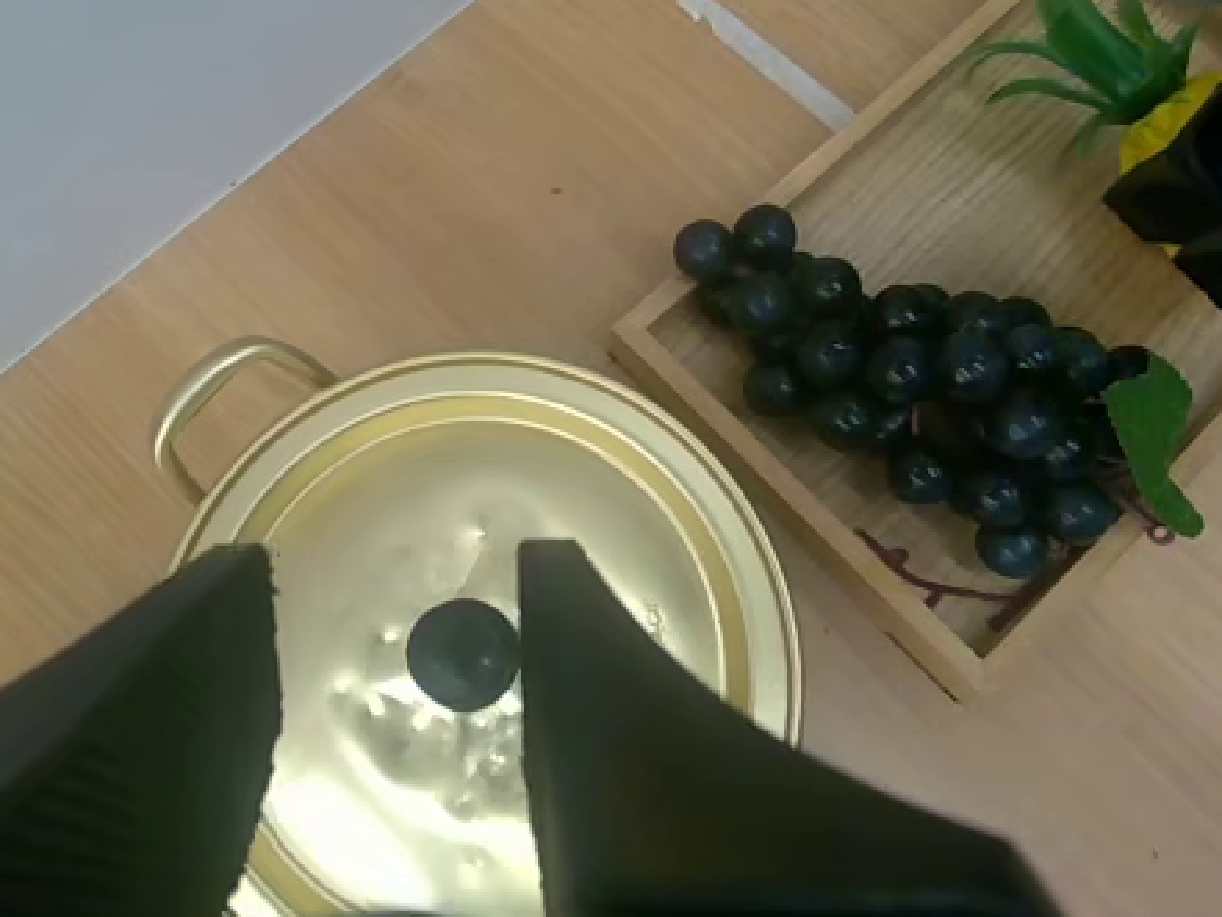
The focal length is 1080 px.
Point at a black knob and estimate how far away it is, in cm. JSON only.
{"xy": [464, 641], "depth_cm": 25.8}
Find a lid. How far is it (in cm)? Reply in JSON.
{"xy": [392, 500], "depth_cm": 30.1}
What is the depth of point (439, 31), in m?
0.441
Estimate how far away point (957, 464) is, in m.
0.326
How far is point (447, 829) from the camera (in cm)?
26.8
